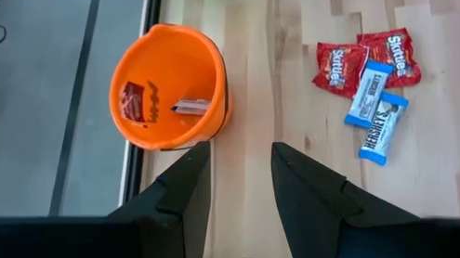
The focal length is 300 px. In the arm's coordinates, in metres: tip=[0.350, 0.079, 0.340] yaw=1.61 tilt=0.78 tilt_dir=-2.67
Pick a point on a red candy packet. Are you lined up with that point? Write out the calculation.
Red candy packet: at (340, 58)
Where the gripper would land if lowered straight down: (319, 193)
Offset right in the picture ≈ 0.051 m
Offset up in the picture ≈ 0.184 m
Picture right, in the arm's axes = (cos(yaw), sin(yaw)) = (cos(1.61), sin(1.61)) = (-0.039, 0.999)
Picture up, in the arm's axes = (-sin(yaw), cos(yaw)) = (-0.999, -0.039)
Move = offset right × picture right + offset up × picture up = 0.051 × (-0.039, 0.999) + 0.184 × (-0.999, -0.039) = (-0.186, 0.044) m
New position = tip + move = (0.350, 0.079) + (-0.186, 0.044) = (0.164, 0.123) m
Distance to move = √((-0.186)² + 0.044²) = 0.191 m
Lined up (within 0.02 m)? 0.191 ≥ 0.02, so no
